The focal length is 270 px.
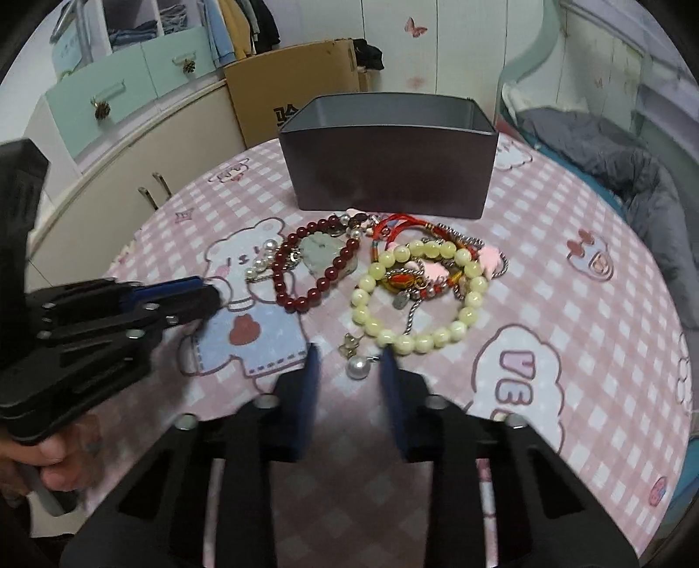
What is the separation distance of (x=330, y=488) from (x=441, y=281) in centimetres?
11.7

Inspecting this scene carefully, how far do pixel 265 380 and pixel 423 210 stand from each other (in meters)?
0.15

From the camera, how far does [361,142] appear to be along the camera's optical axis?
0.492 ft

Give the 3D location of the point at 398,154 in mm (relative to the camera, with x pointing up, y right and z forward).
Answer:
(81, 31, 152)

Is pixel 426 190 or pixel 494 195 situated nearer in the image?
pixel 426 190

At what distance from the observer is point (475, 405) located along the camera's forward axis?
106mm

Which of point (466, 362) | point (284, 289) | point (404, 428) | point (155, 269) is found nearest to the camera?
point (404, 428)

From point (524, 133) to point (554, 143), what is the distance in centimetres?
19.0

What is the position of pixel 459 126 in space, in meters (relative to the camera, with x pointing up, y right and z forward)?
(0.144, 0.101, 0.200)

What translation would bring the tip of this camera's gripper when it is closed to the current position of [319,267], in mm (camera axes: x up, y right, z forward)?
(47, -19, 33)

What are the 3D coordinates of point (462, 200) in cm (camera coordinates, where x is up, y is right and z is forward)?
(5.8, 7.8, 16.8)

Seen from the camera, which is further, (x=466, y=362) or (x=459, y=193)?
(x=459, y=193)

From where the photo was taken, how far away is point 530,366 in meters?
0.11

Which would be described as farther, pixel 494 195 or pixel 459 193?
pixel 494 195

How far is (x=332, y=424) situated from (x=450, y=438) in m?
0.07

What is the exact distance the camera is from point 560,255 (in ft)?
0.49

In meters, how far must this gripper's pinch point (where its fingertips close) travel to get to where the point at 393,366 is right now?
0.03

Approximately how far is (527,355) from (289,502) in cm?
13.6

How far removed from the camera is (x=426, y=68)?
3.592ft

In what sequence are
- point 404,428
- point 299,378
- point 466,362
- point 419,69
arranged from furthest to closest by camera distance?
point 419,69
point 466,362
point 299,378
point 404,428

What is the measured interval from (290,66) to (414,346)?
3.134 feet

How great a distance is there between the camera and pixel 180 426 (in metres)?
0.06

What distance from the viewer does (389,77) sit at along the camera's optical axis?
1186 millimetres

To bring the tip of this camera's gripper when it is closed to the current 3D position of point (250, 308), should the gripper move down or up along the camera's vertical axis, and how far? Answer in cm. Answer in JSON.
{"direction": "up", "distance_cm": 2.3}

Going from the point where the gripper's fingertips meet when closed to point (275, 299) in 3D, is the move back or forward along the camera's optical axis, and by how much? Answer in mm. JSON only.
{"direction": "forward", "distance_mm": 27}

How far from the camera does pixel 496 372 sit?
0.11 metres

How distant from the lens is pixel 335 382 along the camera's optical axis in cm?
12.3
